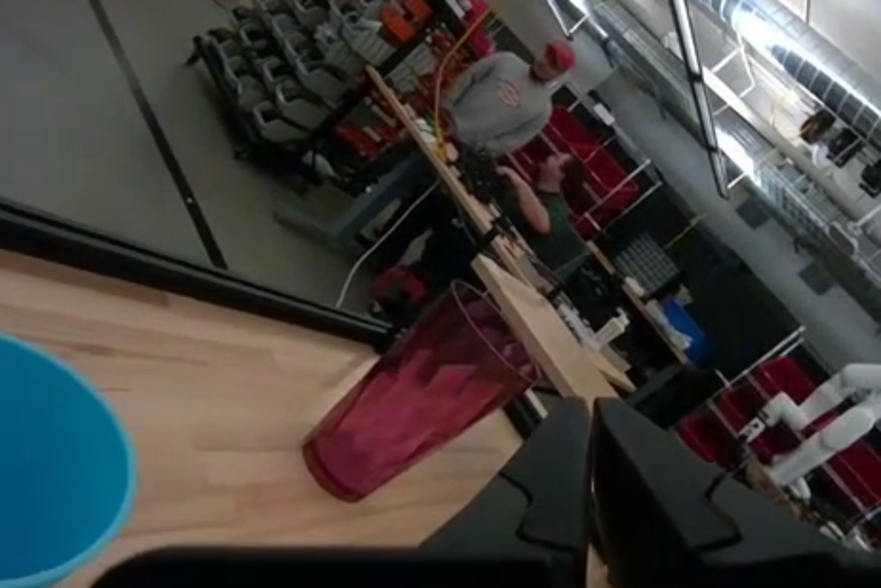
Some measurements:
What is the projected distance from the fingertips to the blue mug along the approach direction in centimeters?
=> 7.5 cm
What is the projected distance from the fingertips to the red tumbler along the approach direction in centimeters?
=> 26.7 cm
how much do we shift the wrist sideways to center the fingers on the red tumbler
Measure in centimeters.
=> 6.1 cm to the left
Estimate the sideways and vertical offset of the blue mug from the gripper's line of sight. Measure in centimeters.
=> 17.8 cm to the left, then 6.3 cm down
